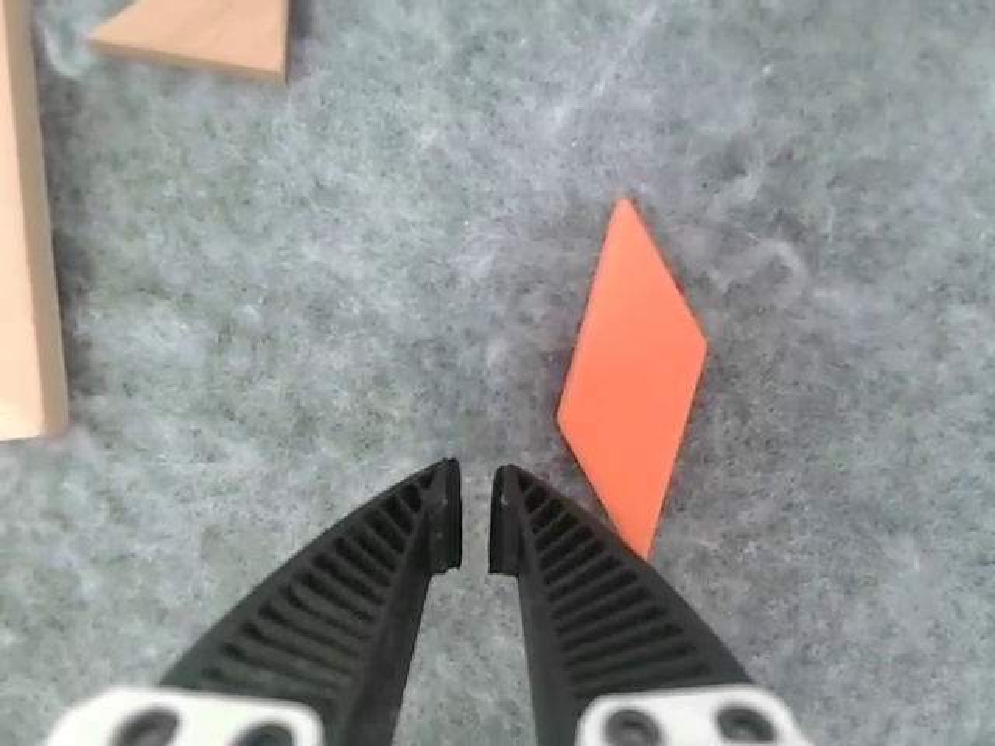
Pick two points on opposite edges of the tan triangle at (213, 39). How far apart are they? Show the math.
Real size: about 3.5 cm
Opposite edges: (90, 39), (286, 39)
Size in pixels = 286 - 90 = 196 px
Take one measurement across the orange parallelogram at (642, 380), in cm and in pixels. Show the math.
Real size: about 2.6 cm
Opposite edges: (571, 360), (695, 395)
Size in pixels = sqrt((695 - 571)^2 + (395 - 360)^2) = 129 px
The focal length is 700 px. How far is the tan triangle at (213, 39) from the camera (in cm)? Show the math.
Depth = focal length * real size / size in pixels = 700 * 3.5 / 196 = 12.5 cm
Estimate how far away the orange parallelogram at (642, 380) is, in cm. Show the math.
Depth = focal length * real size / size in pixels = 700 * 2.6 / 129 = 14.1 cm
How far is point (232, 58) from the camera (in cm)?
13.4
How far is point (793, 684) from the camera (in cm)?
15.9
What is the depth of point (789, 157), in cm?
15.2
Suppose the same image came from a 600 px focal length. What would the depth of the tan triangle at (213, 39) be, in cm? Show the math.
Depth = focal length * real size / size in pixels = 600 * 3.5 / 196 = 10.7 cm
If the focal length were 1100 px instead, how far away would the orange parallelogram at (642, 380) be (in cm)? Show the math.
Depth = focal length * real size / size in pixels = 1100 * 2.6 / 129 = 22.2 cm
